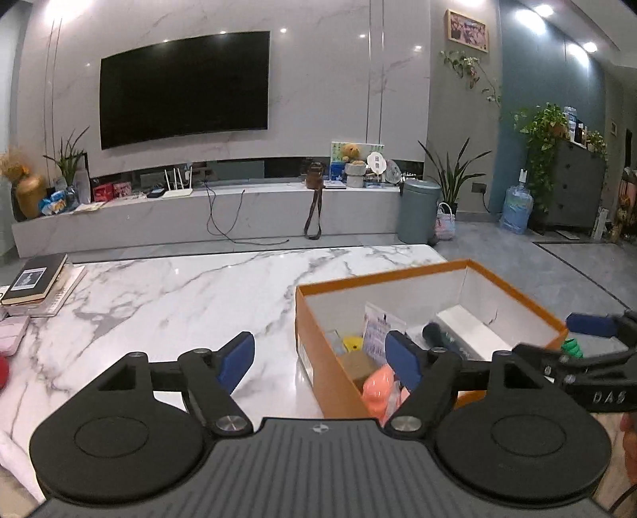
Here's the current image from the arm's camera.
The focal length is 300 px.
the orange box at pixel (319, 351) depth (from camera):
27.5 centimetres
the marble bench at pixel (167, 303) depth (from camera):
48.9 centimetres
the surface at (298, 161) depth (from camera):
191.3 centimetres
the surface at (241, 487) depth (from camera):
4.1 centimetres
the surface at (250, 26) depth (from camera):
140.1 centimetres
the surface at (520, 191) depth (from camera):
200.5 centimetres
